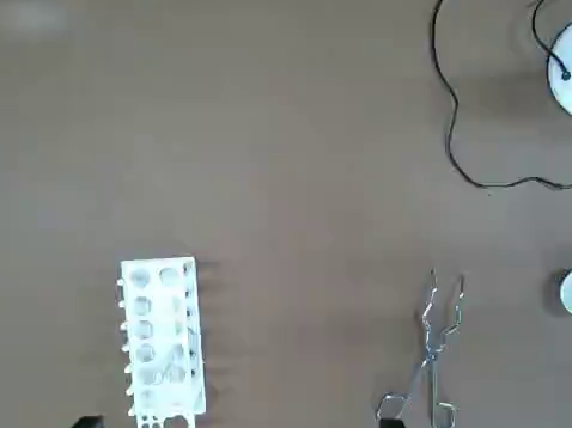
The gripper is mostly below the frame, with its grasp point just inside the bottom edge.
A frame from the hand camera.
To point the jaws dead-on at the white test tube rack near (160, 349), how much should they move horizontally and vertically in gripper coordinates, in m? Move 0.127 m left and 0.088 m down.
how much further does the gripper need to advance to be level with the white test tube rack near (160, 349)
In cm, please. That'd be 38.3 cm.
